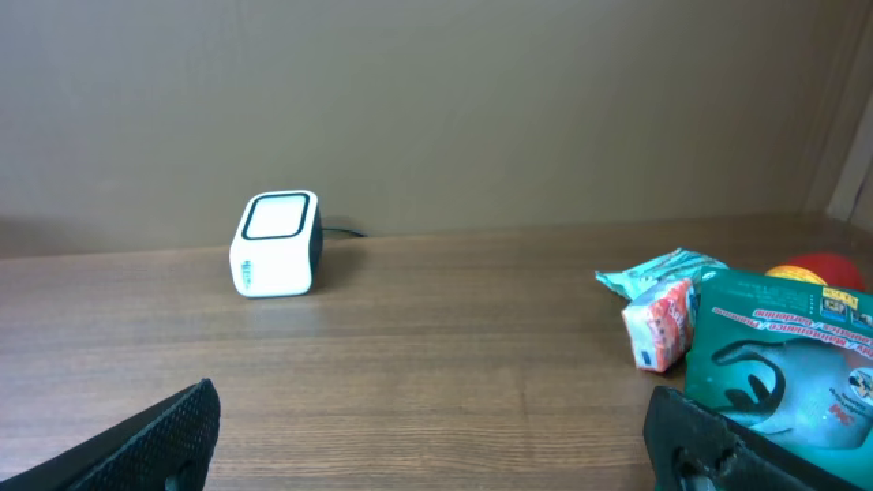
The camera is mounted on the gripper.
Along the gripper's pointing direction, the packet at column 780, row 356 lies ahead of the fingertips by 176 millimeters.
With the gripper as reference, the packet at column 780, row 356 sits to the right.
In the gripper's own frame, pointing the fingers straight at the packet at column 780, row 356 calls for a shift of 243 millimeters to the right and 128 millimeters down.
